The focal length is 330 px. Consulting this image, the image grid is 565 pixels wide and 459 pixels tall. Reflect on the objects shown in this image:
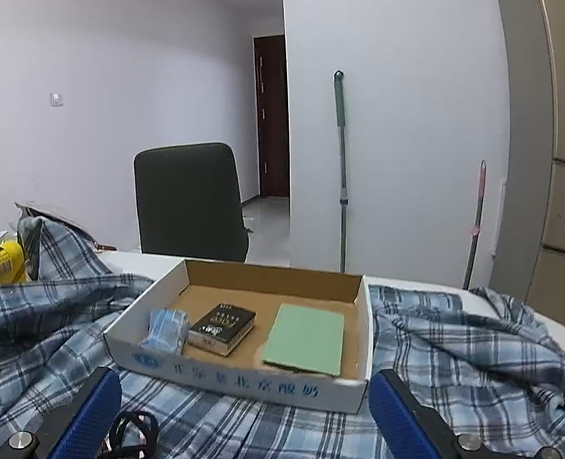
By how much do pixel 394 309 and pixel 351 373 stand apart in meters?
0.136

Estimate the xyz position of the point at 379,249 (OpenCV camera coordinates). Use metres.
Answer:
(0.430, 0.077, 1.434)

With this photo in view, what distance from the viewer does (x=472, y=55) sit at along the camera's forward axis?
106.5 centimetres

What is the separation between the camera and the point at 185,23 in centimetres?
254.7

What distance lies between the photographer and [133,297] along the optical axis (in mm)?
363

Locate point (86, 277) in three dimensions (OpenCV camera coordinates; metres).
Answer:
(-0.246, 0.054, 0.366)

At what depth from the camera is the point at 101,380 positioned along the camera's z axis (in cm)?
8.7

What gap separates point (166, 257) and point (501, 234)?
4.207 feet

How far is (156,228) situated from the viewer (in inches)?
44.53

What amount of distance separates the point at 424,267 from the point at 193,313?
4.106 ft

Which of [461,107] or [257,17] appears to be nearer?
[461,107]

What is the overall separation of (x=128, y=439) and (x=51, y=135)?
6.185 ft

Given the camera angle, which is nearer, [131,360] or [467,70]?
[131,360]

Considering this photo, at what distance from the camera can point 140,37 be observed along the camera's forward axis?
6.730 feet

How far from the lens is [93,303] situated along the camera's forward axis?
33.5cm

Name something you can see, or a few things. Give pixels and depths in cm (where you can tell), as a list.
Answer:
- blue pack (168, 329): 30.0 cm
- box (244, 378): 24.5 cm
- black pack (223, 327): 32.2 cm
- black cord (130, 446)

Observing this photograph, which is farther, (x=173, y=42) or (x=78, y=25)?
(x=173, y=42)

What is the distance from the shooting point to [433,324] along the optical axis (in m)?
0.342
